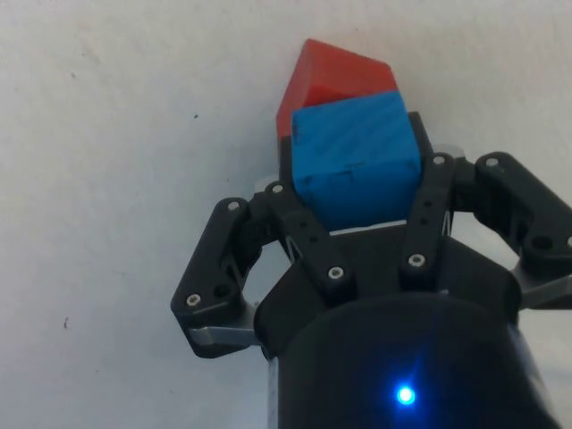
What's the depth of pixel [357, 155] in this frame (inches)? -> 7.7
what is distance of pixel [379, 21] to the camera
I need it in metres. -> 0.280
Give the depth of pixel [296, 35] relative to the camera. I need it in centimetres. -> 28.3
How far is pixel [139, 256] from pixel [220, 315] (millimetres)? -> 252
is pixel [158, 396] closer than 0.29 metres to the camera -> no
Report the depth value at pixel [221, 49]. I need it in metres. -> 0.287
